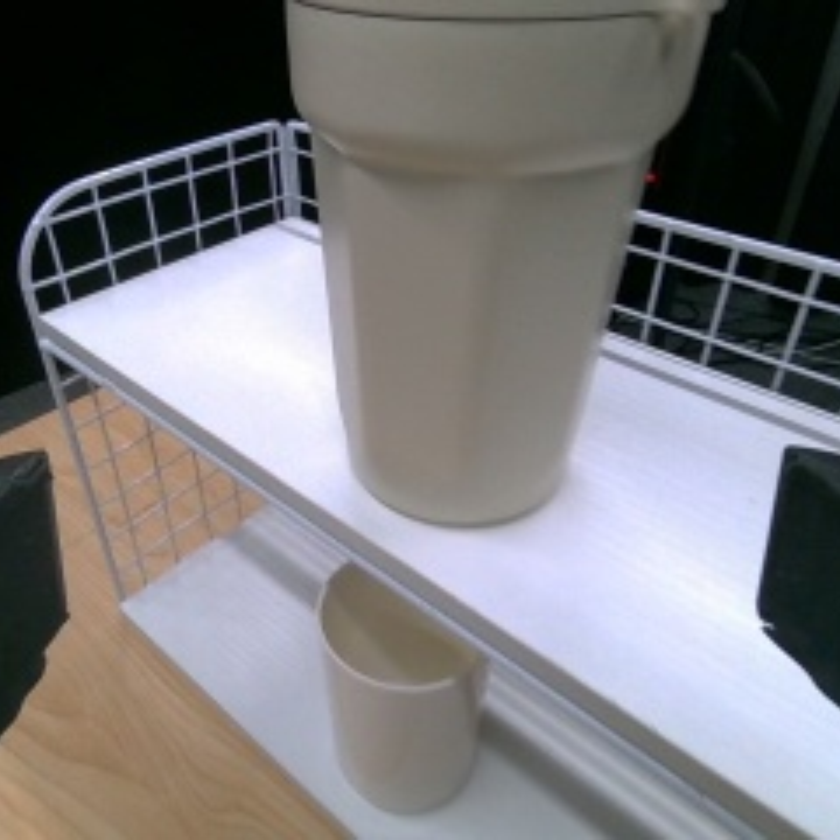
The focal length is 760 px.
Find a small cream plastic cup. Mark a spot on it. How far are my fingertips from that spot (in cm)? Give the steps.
Where the fingertips would meet: pixel (401, 463), depth ≈ 11.2 cm
Small cream plastic cup: pixel (397, 712), depth ≈ 28.3 cm
Forward = object depth - fingertip depth = 28.3 - 11.2 = 17.1 cm
Right of the fingertips ≈ 1.2 cm
Down from the fingertips ≈ 10.3 cm
Distance = √(forward² + right² + down²) = √(17.1² + 1.2² + 10.3²) = 20.0 cm
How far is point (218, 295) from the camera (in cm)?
33.7
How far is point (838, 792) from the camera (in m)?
0.16
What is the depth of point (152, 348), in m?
0.30
